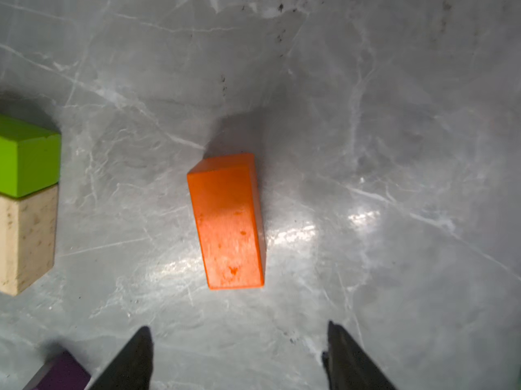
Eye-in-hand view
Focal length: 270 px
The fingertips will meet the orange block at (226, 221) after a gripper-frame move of 0.1 cm left, 1.5 cm up and 4.9 cm forward.
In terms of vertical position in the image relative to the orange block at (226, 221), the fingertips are further down.
